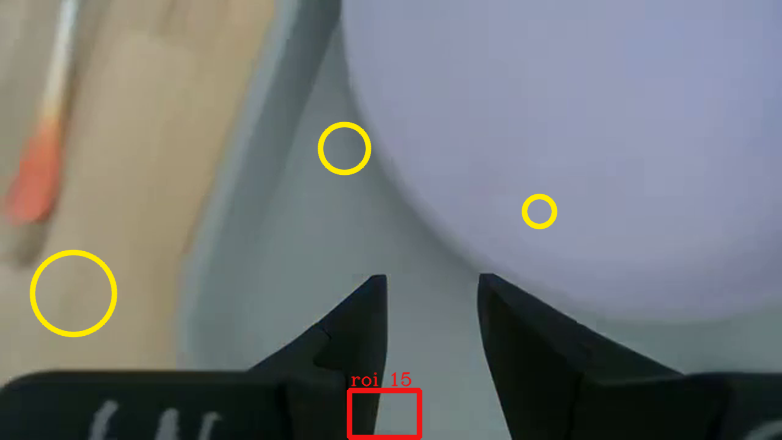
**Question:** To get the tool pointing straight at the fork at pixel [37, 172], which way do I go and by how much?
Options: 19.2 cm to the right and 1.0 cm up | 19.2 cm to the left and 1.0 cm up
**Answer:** 19.2 cm to the left and 1.0 cm up

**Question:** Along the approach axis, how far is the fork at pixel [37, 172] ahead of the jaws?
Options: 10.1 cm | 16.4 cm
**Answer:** 10.1 cm

